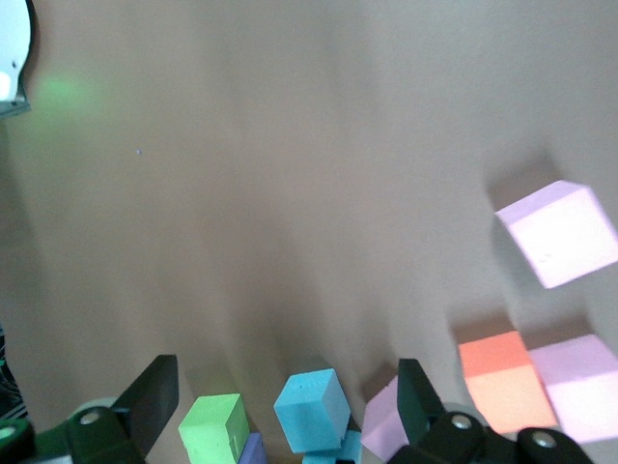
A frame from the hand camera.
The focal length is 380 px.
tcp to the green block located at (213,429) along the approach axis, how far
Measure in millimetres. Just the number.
257
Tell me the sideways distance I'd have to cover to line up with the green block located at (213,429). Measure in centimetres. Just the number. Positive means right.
-10.5
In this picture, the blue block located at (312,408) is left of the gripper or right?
right
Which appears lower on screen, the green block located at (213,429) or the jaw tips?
the green block located at (213,429)
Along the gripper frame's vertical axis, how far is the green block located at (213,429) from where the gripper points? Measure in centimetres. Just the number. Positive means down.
+18.8
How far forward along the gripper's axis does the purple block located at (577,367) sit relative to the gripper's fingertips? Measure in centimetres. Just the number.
15.7
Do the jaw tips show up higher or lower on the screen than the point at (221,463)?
higher
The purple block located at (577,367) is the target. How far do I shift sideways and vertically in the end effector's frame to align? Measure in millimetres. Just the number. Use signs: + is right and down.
[+244, +67]
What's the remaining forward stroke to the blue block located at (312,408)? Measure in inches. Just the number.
8.7
